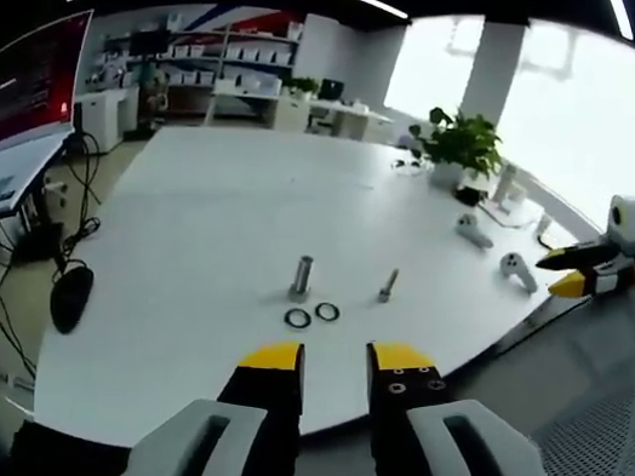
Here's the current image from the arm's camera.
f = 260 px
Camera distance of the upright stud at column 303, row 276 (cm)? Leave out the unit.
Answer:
34.5
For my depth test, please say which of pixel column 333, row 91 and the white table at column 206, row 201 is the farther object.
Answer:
pixel column 333, row 91
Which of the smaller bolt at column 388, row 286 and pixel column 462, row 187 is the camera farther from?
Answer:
pixel column 462, row 187
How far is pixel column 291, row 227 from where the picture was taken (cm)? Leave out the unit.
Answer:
51.0
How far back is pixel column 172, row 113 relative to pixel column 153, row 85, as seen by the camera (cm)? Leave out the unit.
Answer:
128.0
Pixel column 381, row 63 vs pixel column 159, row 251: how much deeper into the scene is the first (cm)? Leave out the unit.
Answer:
359.7
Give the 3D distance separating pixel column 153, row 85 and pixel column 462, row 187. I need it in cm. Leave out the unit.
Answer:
450.5
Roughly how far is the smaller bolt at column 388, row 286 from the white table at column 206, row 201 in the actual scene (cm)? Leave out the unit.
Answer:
40.9
